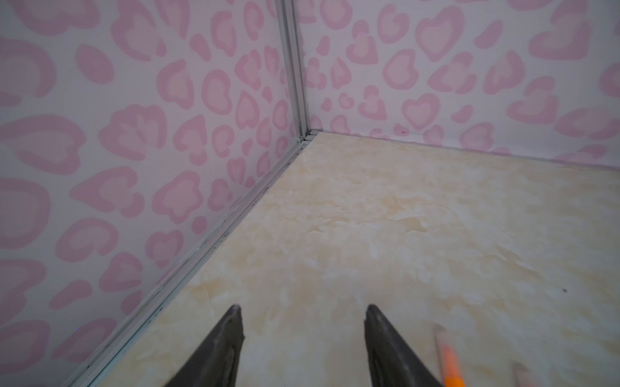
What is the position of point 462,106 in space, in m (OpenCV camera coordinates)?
(0.320, -0.161, 0.431)

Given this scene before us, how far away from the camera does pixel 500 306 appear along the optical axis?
0.786ft

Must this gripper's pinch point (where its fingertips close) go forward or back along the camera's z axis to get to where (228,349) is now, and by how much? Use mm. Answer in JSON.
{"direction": "back", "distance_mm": 17}

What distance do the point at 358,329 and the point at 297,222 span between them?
17.3cm

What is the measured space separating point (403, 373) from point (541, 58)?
0.517 meters

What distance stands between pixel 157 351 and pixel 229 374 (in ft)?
0.832

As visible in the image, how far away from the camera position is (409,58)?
428mm

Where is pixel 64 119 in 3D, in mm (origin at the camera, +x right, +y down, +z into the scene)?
(-264, -77, 242)

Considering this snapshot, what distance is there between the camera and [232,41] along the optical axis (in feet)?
1.305

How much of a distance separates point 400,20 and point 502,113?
251mm

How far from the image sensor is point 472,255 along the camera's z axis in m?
0.284

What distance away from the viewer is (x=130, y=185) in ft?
1.017

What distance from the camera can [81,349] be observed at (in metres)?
0.301

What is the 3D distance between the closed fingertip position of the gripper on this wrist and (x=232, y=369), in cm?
3.0

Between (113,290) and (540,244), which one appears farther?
(113,290)

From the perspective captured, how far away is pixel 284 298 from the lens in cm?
28.1

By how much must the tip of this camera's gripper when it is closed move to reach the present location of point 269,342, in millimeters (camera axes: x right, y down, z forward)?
(-35, 108, 153)

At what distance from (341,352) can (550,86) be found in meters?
0.506

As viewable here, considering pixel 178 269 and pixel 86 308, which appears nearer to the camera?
pixel 86 308

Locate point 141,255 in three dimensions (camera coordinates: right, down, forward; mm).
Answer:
(-253, 93, 345)

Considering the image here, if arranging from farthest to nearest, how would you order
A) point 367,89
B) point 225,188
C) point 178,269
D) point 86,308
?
point 367,89, point 225,188, point 178,269, point 86,308

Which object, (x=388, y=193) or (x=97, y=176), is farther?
(x=388, y=193)

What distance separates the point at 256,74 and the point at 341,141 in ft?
0.784

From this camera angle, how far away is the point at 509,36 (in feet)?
1.146

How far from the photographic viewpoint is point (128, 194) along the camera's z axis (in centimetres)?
31.0

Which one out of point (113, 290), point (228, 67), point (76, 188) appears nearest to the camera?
point (76, 188)

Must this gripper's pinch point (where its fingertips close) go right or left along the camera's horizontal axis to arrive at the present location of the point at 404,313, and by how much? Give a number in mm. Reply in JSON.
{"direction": "right", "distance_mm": 118}
